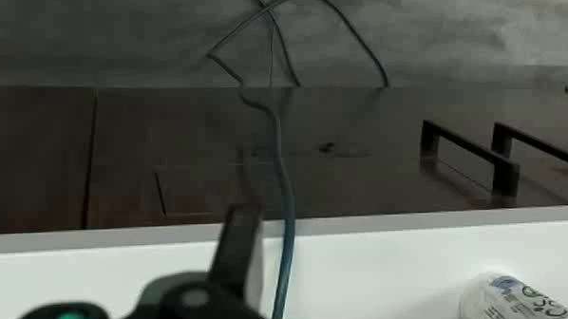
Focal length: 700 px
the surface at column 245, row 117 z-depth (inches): 41.7
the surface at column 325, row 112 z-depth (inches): 43.6
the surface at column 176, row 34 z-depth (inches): 52.3
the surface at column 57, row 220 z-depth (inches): 22.7
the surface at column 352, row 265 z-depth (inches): 22.4
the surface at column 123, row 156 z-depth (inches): 31.7
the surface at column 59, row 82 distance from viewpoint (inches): 51.6
